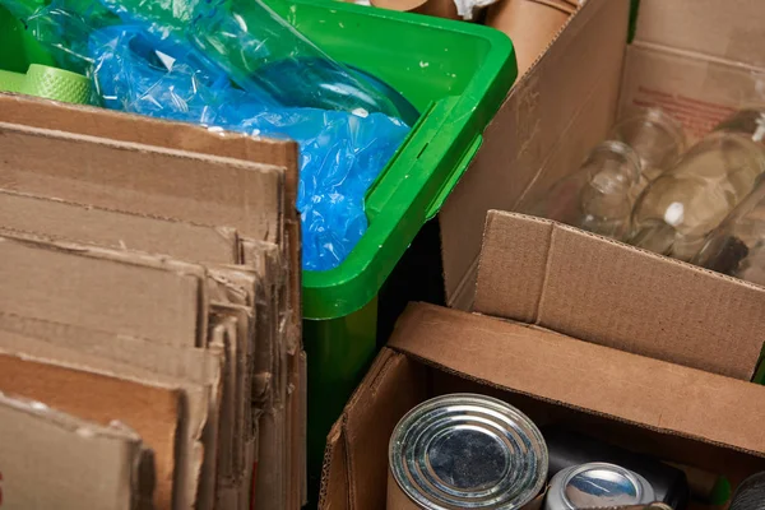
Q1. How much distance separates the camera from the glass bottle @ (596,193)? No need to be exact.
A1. 118 centimetres.

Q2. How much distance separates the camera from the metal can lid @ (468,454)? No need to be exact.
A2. 86 centimetres.

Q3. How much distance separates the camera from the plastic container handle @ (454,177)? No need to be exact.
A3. 95 centimetres.

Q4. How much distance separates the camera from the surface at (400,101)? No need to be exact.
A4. 105 centimetres.

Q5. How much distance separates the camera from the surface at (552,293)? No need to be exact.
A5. 92 centimetres.

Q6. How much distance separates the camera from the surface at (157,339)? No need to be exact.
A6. 71 centimetres.

